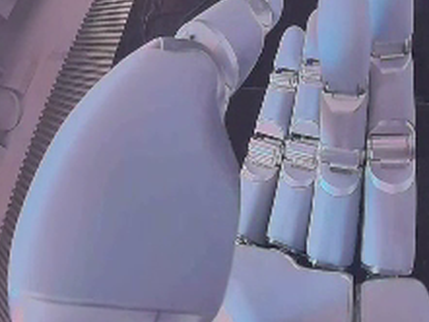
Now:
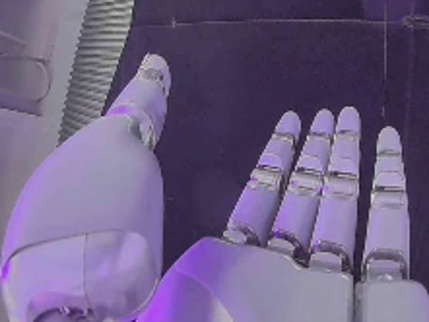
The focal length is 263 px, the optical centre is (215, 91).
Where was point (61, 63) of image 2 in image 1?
[34, 99]
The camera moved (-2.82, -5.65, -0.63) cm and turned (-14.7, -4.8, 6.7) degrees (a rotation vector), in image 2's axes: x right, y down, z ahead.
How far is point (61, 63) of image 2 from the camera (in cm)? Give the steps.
Same point in image 1: (34, 99)
Lens distortion: too large to triangulate
Depth by eye ≈ 129.1 cm
